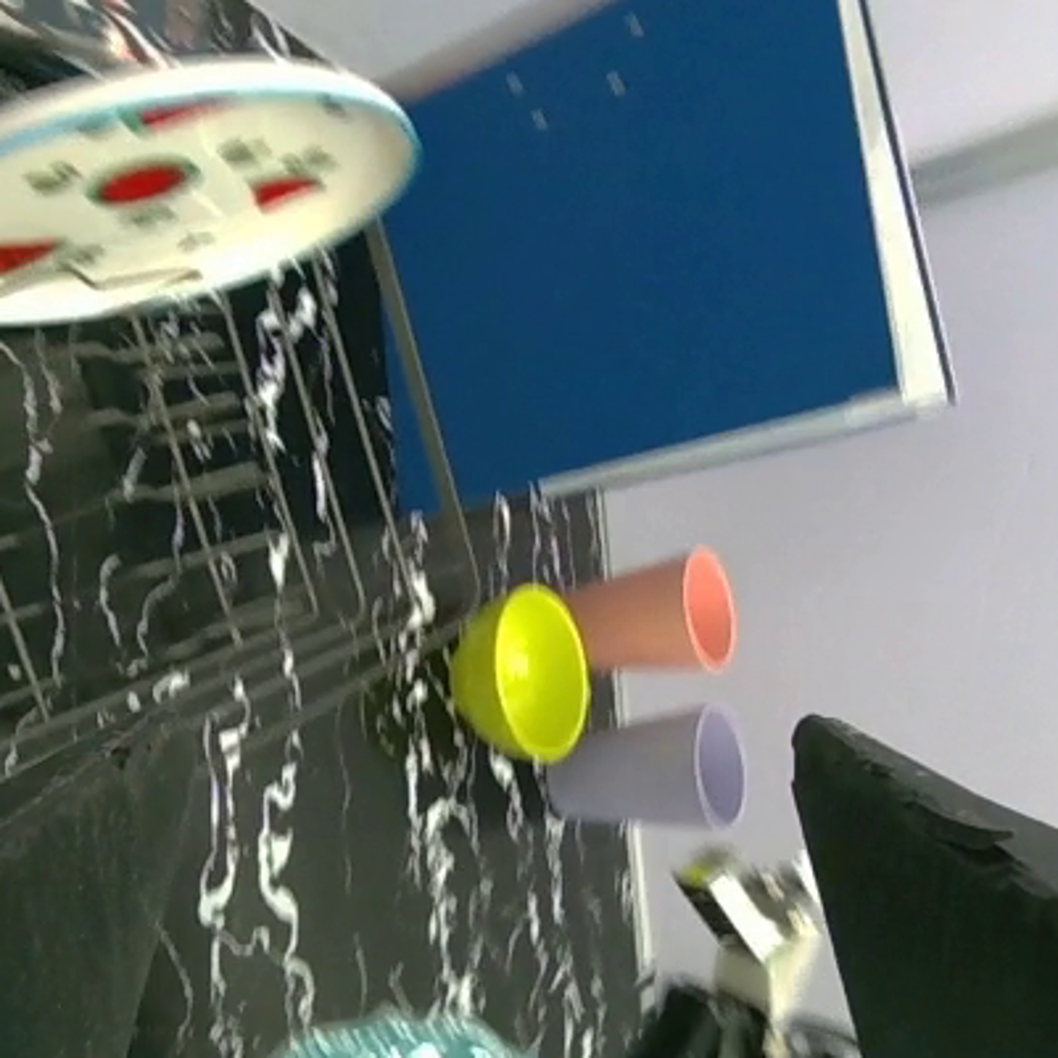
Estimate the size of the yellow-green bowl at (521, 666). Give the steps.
True size ≈ 11.0 cm
Edge pixels: (521, 587), (521, 755)
Apparent size = 755 − 587 = 168 px
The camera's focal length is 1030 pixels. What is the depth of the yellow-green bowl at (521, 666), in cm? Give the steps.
Depth = focal length × true size / apparent size = 1030 × 11.0 / 168 = 67.4 cm
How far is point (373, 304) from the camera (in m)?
0.679
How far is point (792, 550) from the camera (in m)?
0.897
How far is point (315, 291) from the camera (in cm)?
63.1
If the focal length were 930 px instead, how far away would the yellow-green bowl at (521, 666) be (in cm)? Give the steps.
Depth = focal length × true size / apparent size = 930 × 11.0 / 168 = 60.9 cm
